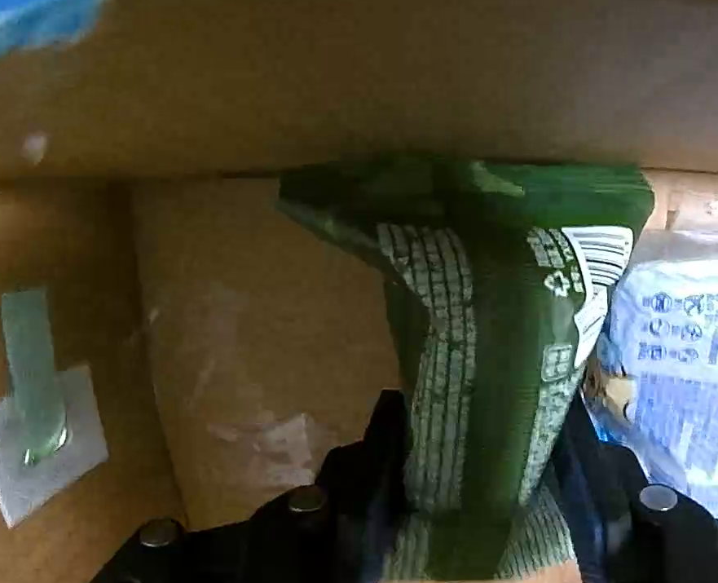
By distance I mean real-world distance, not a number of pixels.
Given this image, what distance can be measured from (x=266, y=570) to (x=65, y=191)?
0.104 m

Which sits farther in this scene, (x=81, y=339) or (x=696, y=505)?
(x=81, y=339)

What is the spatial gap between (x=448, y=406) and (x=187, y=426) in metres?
0.108

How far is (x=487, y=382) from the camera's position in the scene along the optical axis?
0.268 ft

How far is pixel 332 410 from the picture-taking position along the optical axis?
148 mm

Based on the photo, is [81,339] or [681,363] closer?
[681,363]

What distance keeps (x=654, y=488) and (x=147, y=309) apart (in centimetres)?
14.6

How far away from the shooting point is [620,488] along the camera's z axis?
7.3cm

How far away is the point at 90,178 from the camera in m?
0.123

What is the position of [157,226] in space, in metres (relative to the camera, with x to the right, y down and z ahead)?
(-0.063, -0.019, 0.145)

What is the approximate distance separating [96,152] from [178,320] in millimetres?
66

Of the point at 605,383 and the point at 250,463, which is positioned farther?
the point at 250,463

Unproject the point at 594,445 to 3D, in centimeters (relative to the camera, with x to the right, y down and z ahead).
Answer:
(4.3, 3.0, 8.4)

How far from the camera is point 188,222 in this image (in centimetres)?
14.3

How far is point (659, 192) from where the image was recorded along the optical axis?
0.109 meters

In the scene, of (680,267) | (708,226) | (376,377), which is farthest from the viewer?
(376,377)

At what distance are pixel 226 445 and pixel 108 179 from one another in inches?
3.55

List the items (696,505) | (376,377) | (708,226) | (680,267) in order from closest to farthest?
(696,505) < (680,267) < (708,226) < (376,377)

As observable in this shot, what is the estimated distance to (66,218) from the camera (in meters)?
0.116

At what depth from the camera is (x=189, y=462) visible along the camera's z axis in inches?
6.40

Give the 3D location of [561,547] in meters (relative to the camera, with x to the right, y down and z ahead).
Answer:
(0.042, 0.058, 0.095)

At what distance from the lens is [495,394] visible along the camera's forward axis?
3.21 inches

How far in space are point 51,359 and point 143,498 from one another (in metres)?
0.058
